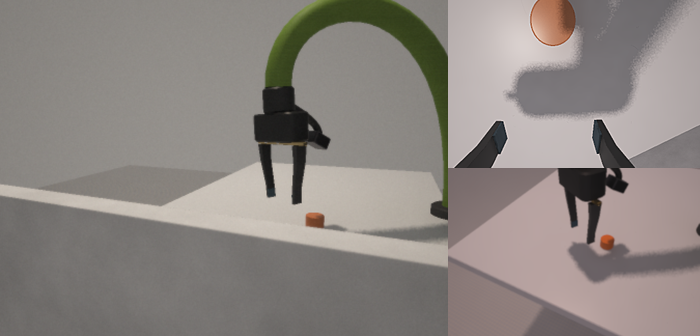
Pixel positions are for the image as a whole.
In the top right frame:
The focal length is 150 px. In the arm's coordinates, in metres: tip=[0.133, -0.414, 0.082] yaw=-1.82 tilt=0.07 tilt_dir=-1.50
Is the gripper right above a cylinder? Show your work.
Cylinder: at (552, 19)
Going straight down, the gripper lands at: (549, 96)
Offset right in the image ≈ 0.007 m
Offset up in the image ≈ 0.075 m
Image right, in the arm's axes = (cos(yaw), sin(yaw)) = (cos(-1.82), sin(-1.82)) = (-0.247, -0.969)
Image up, in the arm's axes = (-sin(yaw), cos(yaw)) = (0.969, -0.247)
Move = offset right × image right + offset up × image up = 0.007 × (-0.247, -0.969) + 0.075 × (0.969, -0.247) = (0.071, -0.025) m
Target = tip + move = (0.133, -0.414) + (0.071, -0.025) = (0.204, -0.439) m
Length of the move = √(0.071² + (-0.025)²) = 0.075 m
Lined up (within 0.02 m)? 0.075 ≥ 0.02, so no
